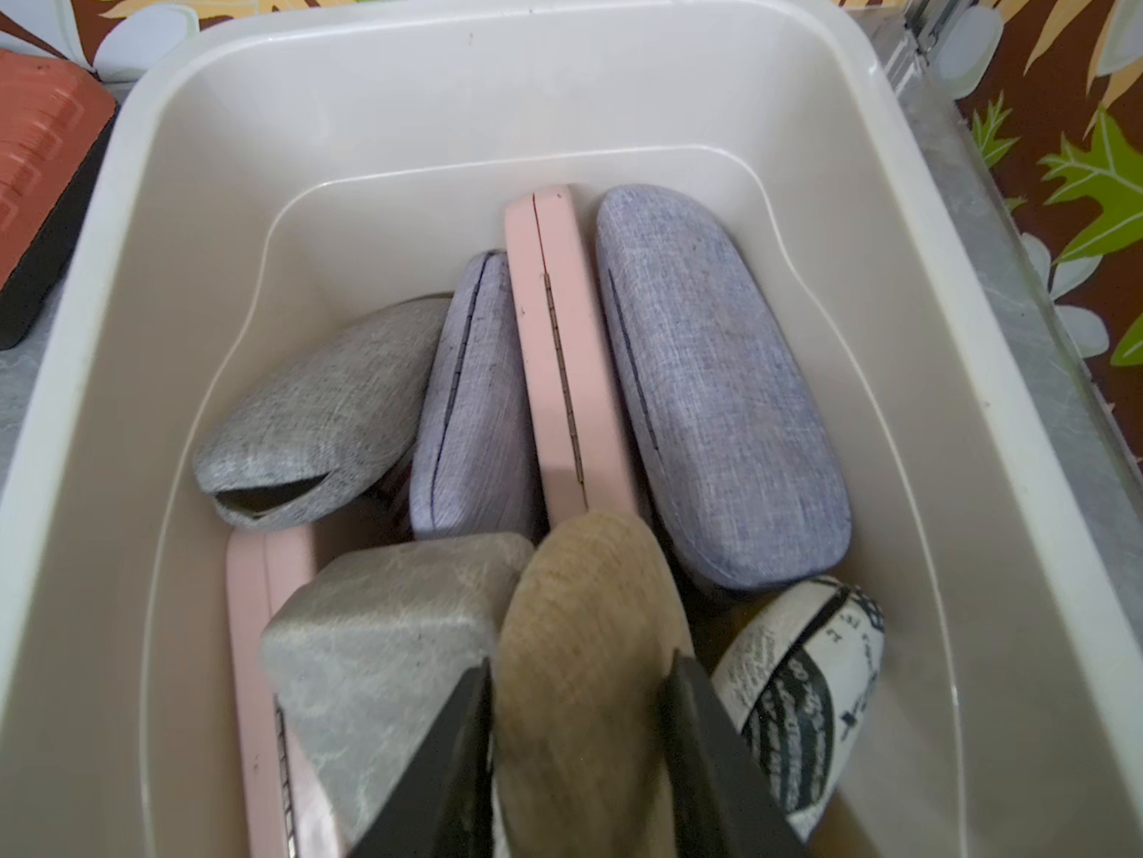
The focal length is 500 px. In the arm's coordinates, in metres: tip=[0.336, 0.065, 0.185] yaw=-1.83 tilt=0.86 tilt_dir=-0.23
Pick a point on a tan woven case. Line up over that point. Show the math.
Tan woven case: at (585, 585)
Spot straight below the gripper: (566, 697)
Offset right in the image ≈ 0.004 m
Offset up in the image ≈ 0.018 m
Image right, in the arm's axes = (cos(yaw), sin(yaw)) = (cos(-1.83), sin(-1.83)) = (-0.256, -0.967)
Image up, in the arm's axes = (-sin(yaw), cos(yaw)) = (0.967, -0.256)
Move = offset right × image right + offset up × image up = 0.004 × (-0.256, -0.967) + 0.018 × (0.967, -0.256) = (0.016, -0.008) m
Goal = tip + move = (0.336, 0.065) + (0.016, -0.008) = (0.352, 0.057) m
Length of the move = √(0.016² + (-0.008)²) = 0.018 m
Lined up already (within 0.02 m)? 0.018 < 0.02, so yes
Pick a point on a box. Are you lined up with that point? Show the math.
Box: at (87, 355)
Spot straight below the gripper: (566, 697)
Offset right in the image ≈ -0.116 m
Offset up in the image ≈ 0.068 m
Image right, in the arm's axes = (cos(yaw), sin(yaw)) = (cos(-1.83), sin(-1.83)) = (-0.256, -0.967)
Image up, in the arm's axes = (-sin(yaw), cos(yaw)) = (0.967, -0.256)
Move = offset right × image right + offset up × image up = -0.116 × (-0.256, -0.967) + 0.068 × (0.967, -0.256) = (0.095, 0.095) m
Goal = tip + move = (0.336, 0.065) + (0.095, 0.095) = (0.431, 0.160) m
Length of the move = √(0.095² + 0.095²) = 0.134 m
Lined up (within 0.02 m)? 0.134 ≥ 0.02, so no
